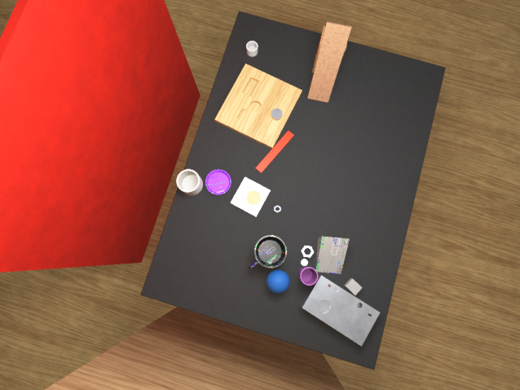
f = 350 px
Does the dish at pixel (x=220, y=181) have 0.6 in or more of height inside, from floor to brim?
no

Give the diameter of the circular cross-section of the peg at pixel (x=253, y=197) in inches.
roughly 1.7 in

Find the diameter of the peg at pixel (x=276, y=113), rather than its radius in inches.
roughly 1.4 in

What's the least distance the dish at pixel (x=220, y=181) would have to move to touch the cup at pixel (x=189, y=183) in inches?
roughly 0.4 in

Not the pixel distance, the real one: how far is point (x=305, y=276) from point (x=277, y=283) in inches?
roughly 4.1 in

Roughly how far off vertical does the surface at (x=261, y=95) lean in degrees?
roughly 90°

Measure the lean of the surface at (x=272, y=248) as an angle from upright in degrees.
roughly 90°

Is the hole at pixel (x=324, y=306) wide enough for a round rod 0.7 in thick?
yes

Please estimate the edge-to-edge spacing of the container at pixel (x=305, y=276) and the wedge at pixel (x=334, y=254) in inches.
roughly 0.4 in

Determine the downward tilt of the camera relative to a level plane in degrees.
roughly 80°

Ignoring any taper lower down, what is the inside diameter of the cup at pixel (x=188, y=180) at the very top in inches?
roughly 2.3 in

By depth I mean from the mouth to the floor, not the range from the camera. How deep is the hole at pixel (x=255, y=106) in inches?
roughly 0.5 in

